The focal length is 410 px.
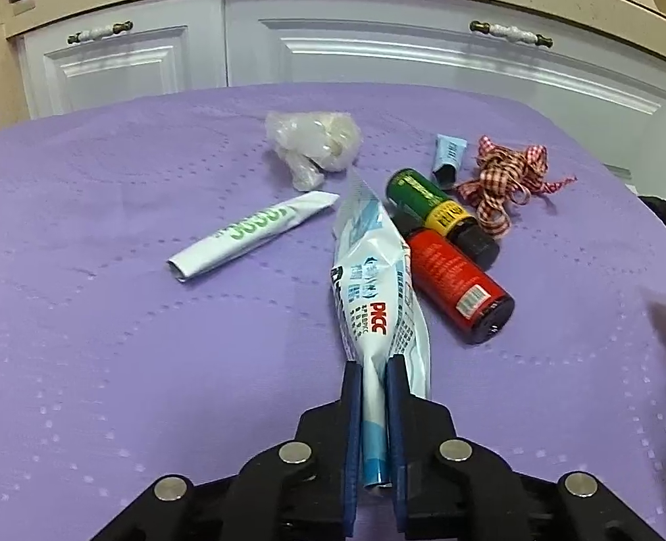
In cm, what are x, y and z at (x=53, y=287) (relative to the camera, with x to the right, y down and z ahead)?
(-14.6, 0.9, 17.4)

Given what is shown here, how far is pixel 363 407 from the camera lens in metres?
0.107

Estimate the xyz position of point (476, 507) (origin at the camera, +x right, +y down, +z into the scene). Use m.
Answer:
(0.025, 0.042, 0.059)

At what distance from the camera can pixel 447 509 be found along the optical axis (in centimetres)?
6.4

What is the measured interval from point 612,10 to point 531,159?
41.5 cm

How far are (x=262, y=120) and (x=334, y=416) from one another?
289 millimetres

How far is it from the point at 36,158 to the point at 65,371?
269mm

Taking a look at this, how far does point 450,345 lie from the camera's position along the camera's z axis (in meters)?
0.155

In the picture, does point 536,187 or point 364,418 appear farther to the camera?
point 536,187

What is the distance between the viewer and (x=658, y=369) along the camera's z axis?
0.138 m

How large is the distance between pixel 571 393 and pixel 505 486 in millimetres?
96

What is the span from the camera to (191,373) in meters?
0.144

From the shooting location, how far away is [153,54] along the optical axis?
0.495 metres

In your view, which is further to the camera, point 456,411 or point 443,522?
point 456,411

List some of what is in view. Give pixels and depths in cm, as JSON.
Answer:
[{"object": "blue-and-white wrapper", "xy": [375, 285], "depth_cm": 14.0}, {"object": "green bottle", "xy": [434, 206], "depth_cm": 19.5}, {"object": "checked ribbon", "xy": [507, 183], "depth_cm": 21.7}, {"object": "white tube", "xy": [250, 239], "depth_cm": 18.8}, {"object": "red bottle", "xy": [457, 279], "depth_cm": 15.6}]

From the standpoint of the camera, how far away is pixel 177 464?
0.381 feet

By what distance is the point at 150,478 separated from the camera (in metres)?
0.112

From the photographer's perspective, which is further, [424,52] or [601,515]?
[424,52]
